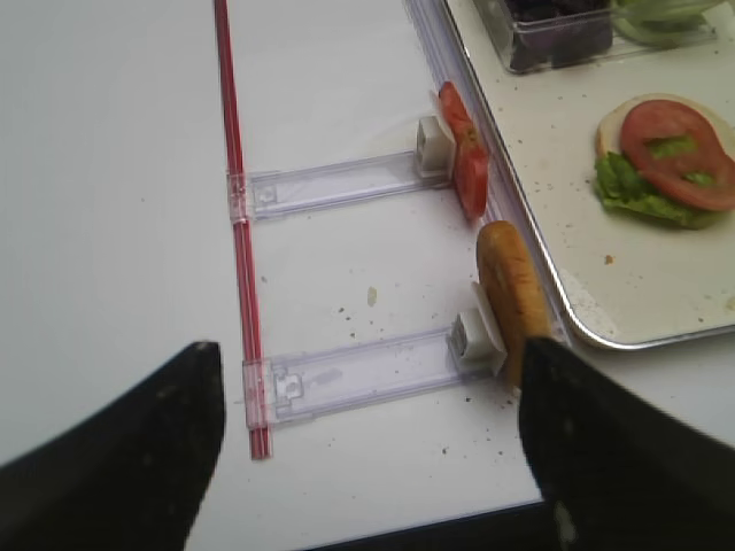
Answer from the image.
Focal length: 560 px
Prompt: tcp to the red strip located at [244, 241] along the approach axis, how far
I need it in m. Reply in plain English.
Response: I'd say 0.25 m.

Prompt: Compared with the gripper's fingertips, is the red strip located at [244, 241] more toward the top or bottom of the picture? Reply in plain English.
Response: The red strip located at [244, 241] is nearer the top of the picture than the gripper's fingertips.

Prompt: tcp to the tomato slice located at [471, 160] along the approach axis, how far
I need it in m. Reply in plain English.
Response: I'd say 0.23 m.

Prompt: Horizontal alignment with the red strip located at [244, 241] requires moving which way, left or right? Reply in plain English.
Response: I'd say left.

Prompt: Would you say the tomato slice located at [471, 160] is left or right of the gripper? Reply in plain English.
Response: It's right for the tomato slice located at [471, 160].

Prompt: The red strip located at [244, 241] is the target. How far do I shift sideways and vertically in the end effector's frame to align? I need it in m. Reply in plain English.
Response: The gripper should go 0.08 m to the left and 0.06 m down.

